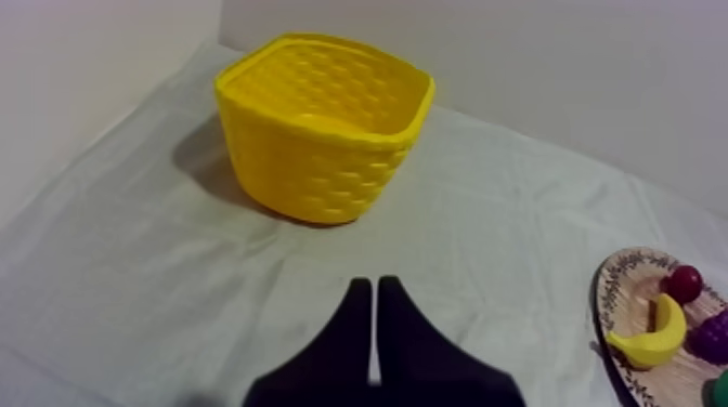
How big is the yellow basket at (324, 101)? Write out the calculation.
Physical size ≈ 18.2 cm
Opposite edges: (215, 81), (400, 162)
Size in the image = √((400 − 215)² + (162 − 81)²) = 202 px
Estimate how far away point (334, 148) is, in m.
0.331
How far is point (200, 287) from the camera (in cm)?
31.7
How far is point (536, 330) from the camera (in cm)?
36.2
